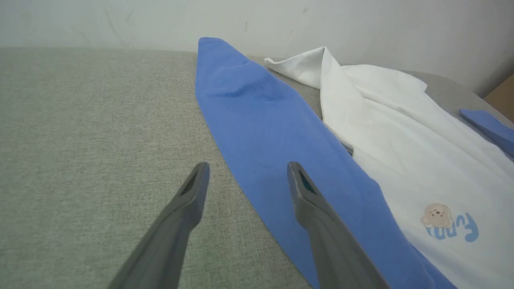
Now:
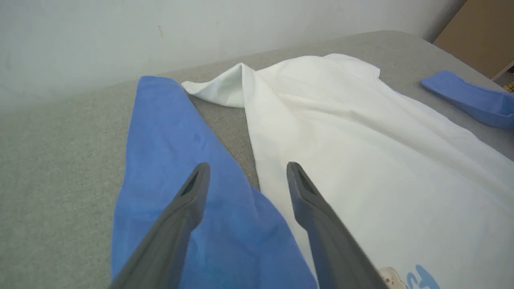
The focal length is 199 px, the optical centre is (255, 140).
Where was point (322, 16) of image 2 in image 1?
[377, 48]
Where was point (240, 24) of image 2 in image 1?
[307, 37]
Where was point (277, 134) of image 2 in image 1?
[336, 102]
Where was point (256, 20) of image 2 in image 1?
[321, 37]
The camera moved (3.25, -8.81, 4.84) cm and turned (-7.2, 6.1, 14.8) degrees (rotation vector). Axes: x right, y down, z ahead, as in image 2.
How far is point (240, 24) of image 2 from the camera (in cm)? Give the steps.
In image 1: (307, 37)
Lens distortion: small
With the camera's turn undone = (307, 37) rotated by (7.2, -6.1, -14.8) degrees = (255, -3)
Disparity in y = -3 − 24 = -27 px
Pixels from centre = -3 − 140 = -143 px
Depth = (focal length × move down − pixels from centre × move ahead) / disparity = (199 × (-8.81) − (-143) × 4.84) / (-27) = (-1753.19 − (-692.12)) / (-27) = -1061.07 / (-27) = 39.3 cm
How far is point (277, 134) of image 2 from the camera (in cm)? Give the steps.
In image 1: (336, 102)
Lens distortion: small
With the camera's turn undone = (336, 102) rotated by (7.2, -6.1, -14.8) degrees = (300, 60)
Disparity in y = 60 − 134 = -74 px
Pixels from centre = 60 − 140 = -80 px
Depth = (focal length × move down − pixels from centre × move ahead) / disparity = (199 × (-8.81) − (-80) × 4.84) / (-74) = (-1753.19 − (-387.2)) / (-74) = -1365.99 / (-74) = 18.5 cm
